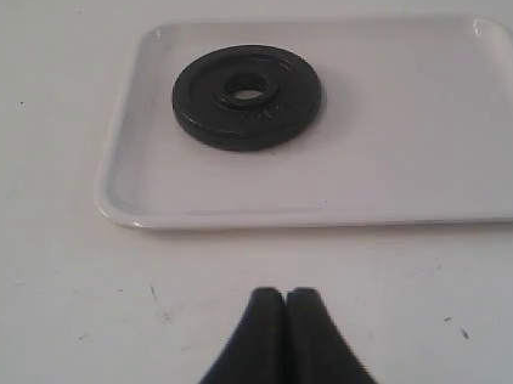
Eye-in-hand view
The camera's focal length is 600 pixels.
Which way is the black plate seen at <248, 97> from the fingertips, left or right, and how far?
Left: 1.9 cm.
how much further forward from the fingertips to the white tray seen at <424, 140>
Around 23.0 cm.
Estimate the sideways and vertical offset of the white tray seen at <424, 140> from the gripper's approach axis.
Right: 8.4 cm; down: 3.2 cm.
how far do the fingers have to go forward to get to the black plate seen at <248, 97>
Around 26.1 cm.
